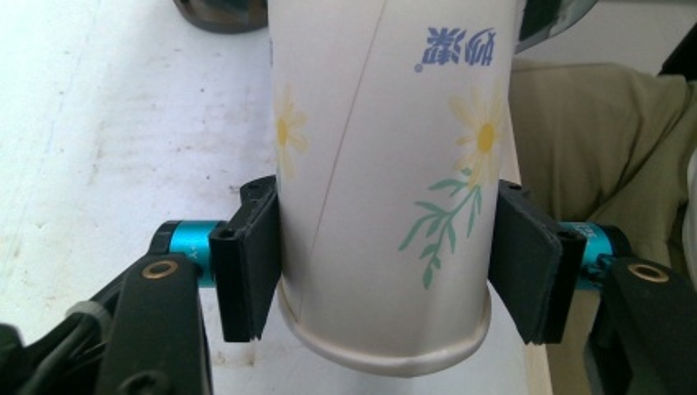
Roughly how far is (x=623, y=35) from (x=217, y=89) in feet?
3.582

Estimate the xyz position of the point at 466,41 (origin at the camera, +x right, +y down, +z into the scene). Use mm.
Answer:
(22, -29, 66)

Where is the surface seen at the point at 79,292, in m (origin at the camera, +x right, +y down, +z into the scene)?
(-0.157, 0.055, 0.207)

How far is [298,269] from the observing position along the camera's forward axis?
8.8cm

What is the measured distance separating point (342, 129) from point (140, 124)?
22.7cm

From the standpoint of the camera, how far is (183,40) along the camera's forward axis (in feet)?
0.884

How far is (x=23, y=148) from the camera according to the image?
0.244 meters

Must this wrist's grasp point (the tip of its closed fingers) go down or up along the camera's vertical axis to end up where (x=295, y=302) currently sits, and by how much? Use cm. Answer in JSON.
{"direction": "down", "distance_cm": 1.9}

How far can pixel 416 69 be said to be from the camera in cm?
6.6

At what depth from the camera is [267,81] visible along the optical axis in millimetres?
251

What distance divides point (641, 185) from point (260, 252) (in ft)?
1.090

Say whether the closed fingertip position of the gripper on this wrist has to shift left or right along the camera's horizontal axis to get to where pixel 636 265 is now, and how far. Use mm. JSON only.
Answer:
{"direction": "right", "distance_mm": 46}

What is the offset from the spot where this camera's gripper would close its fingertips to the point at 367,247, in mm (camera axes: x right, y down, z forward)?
(-5, 4, -35)

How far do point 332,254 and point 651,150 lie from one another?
1.109 ft

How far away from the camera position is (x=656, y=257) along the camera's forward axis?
10.52 inches

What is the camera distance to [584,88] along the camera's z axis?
0.315m

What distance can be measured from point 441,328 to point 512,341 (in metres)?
0.125

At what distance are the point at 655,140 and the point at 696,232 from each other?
84 mm

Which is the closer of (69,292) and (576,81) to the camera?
(69,292)

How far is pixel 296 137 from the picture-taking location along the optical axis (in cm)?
7.8

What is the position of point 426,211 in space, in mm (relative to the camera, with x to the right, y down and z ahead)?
(17, 3, 76)

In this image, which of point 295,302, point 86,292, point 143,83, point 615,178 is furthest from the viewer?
point 615,178

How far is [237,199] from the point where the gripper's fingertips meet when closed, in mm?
133

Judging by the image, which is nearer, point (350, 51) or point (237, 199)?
point (350, 51)

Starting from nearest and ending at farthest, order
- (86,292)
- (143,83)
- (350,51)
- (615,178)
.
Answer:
(350,51) → (86,292) → (143,83) → (615,178)

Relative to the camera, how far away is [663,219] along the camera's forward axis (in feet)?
0.891

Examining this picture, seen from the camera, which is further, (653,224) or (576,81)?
(576,81)
